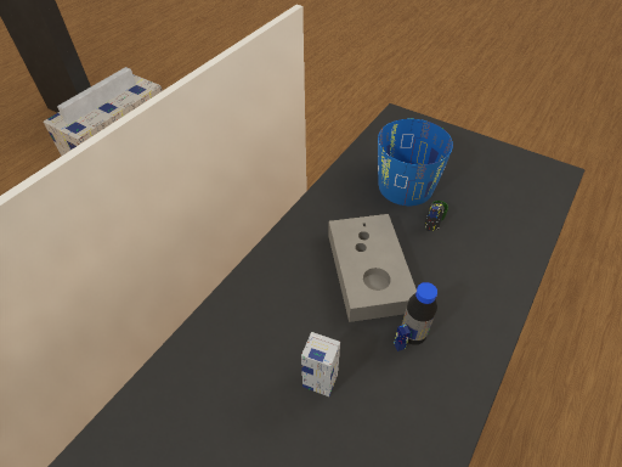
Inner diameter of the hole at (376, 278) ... 4.9cm
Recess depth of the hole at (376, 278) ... 2.0cm
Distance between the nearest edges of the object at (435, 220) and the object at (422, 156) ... 5.0cm
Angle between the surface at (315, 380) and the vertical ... 0 deg
